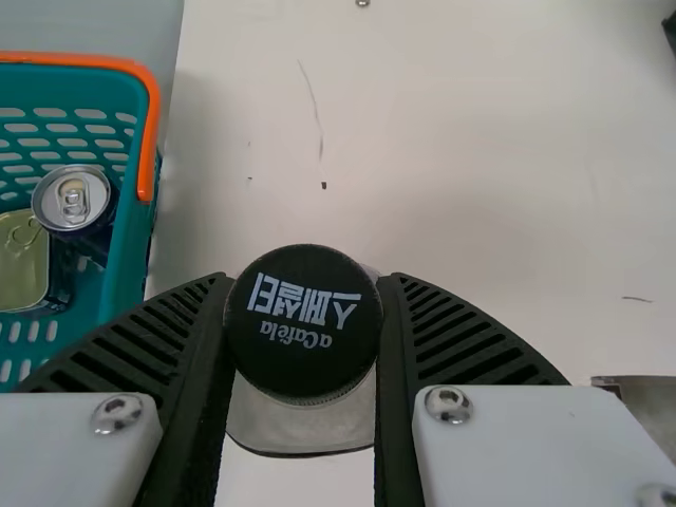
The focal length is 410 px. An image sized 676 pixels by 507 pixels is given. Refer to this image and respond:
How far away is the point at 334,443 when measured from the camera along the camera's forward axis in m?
0.112

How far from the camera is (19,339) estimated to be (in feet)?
1.328

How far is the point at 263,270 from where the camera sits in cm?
10.5

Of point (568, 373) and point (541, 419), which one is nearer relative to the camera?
point (541, 419)

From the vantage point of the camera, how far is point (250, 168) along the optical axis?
33.4 cm

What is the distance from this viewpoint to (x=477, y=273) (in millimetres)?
315

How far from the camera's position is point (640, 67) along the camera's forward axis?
40.2 cm

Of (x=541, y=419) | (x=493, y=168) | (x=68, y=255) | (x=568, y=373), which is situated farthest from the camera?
(x=68, y=255)

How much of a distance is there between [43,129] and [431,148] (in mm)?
340

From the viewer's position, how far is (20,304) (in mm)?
369

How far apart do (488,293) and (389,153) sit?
0.139m

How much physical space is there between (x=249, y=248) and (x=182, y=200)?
0.068 metres

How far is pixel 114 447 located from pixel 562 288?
32.8 centimetres

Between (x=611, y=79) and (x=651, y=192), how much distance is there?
4.82 inches

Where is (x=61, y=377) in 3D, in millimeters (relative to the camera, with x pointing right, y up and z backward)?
(-54, -26, -80)

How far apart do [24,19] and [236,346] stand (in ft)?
1.681

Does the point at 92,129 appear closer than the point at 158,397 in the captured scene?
No

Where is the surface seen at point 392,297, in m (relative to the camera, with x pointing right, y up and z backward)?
(0.015, -0.014, -0.111)

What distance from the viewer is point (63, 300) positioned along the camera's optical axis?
0.403 metres

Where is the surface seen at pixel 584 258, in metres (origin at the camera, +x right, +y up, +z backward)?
(0.196, -0.009, -0.326)

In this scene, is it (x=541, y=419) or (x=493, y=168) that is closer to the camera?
(x=541, y=419)

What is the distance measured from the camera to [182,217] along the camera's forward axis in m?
0.315

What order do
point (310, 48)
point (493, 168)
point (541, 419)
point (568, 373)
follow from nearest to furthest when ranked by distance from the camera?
1. point (541, 419)
2. point (568, 373)
3. point (493, 168)
4. point (310, 48)
